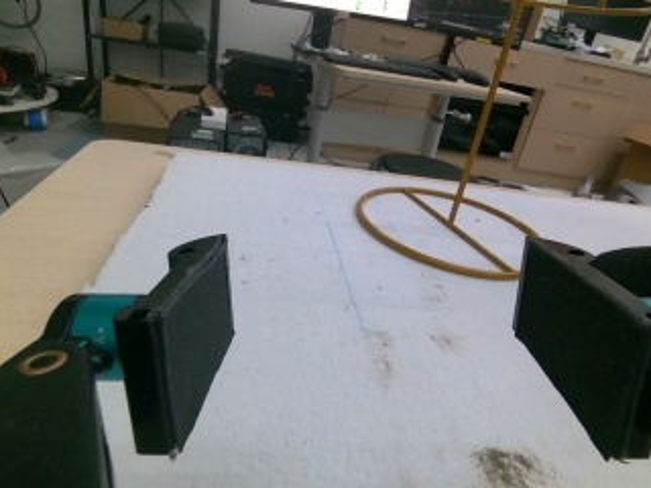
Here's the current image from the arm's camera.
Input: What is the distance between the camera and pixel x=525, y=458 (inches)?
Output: 6.9 inches
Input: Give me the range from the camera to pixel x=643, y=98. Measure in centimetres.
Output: 278.6 centimetres
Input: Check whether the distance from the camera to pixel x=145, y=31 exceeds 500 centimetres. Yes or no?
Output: no
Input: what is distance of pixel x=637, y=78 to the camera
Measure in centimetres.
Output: 273.0 centimetres
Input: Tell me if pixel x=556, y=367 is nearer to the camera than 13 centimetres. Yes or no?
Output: yes
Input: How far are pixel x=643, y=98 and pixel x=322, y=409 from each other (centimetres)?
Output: 346.3 centimetres
